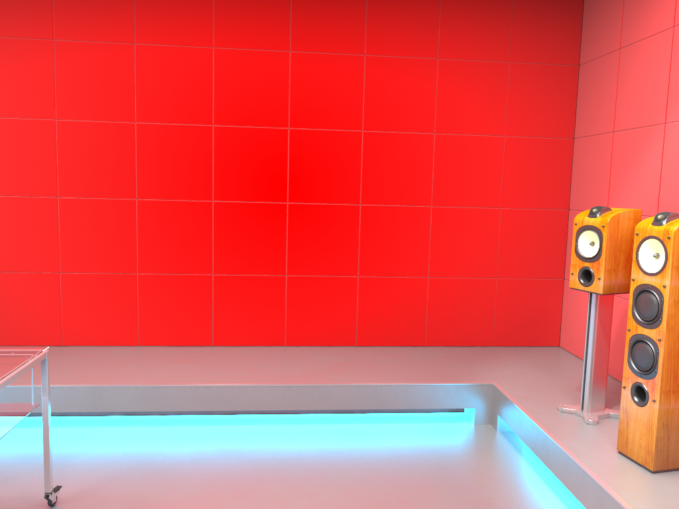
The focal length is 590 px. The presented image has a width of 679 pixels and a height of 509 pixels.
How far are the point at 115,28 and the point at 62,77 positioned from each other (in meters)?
0.46

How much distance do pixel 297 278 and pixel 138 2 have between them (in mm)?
2054

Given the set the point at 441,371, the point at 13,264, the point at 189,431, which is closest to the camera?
the point at 189,431

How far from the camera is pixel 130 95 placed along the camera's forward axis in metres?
3.82

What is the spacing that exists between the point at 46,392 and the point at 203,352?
61.4 inches

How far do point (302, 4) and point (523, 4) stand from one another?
150cm

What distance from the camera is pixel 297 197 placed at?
13.1ft

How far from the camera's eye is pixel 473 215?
163 inches

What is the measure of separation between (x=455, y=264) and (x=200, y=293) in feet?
5.85

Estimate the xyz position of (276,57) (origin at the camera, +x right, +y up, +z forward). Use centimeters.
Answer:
(-42, 130, 388)

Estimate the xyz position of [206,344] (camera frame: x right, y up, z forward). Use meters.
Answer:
(-0.92, -0.62, 4.05)

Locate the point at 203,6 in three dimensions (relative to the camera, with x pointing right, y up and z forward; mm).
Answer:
(-881, 1605, 3801)

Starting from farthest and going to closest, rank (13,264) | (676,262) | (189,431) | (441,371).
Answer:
(13,264)
(441,371)
(189,431)
(676,262)

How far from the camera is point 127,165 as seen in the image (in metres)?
3.87

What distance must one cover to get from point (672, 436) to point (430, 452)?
116 centimetres

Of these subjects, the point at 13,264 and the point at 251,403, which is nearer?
the point at 251,403

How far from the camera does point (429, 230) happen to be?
13.5 ft

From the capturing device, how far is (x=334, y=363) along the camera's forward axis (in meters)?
3.74

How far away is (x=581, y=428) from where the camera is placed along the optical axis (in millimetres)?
2810

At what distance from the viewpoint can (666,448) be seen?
2369 mm

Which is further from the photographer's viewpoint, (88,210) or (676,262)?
(88,210)

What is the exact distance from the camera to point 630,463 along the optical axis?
2456 mm

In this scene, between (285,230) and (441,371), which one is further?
(285,230)
